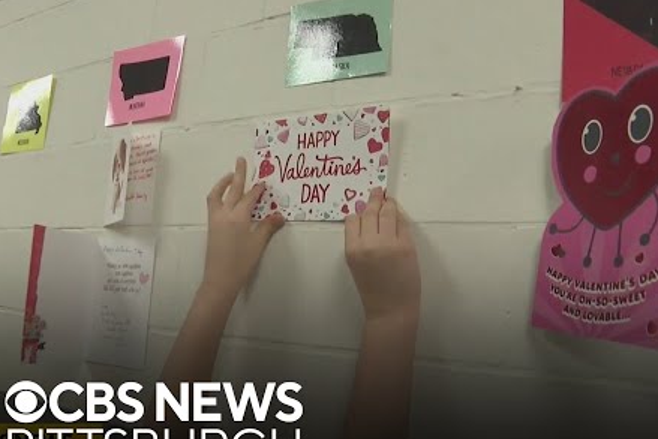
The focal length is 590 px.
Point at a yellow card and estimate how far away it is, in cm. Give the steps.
Location: (27, 116)
Endpoints: (15, 152), (41, 78)
Apparent size = sqrt((41 - 15)**2 + (152 - 78)**2) = 78 px
Real size ~ 14.2 cm
Depth = focal length * real size / apparent size = 590 * 14.2 / 78 = 107.4 cm
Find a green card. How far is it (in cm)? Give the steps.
Location: (340, 38)
Endpoints: (288, 65), (393, 9)
Apparent size = sqrt((393 - 288)**2 + (65 - 9)**2) = 119 px
Real size ~ 15.5 cm
Depth = focal length * real size / apparent size = 590 * 15.5 / 119 = 76.8 cm
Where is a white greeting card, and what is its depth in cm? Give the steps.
Location: (87, 298)
Endpoints: (65, 364), (111, 234)
Apparent size = sqrt((111 - 65)**2 + (364 - 234)**2) = 138 px
Real size ~ 20.9 cm
Depth = focal length * real size / apparent size = 590 * 20.9 / 138 = 89.4 cm
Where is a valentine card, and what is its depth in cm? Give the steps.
Location: (616, 212)
Endpoints: (598, 337), (640, 71)
Apparent size = sqrt((640 - 598)**2 + (337 - 71)**2) = 269 px
Real size ~ 26.4 cm
Depth = focal length * real size / apparent size = 590 * 26.4 / 269 = 57.9 cm
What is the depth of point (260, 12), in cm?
83.4
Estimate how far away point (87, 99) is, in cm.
99.4
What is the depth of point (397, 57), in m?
0.731
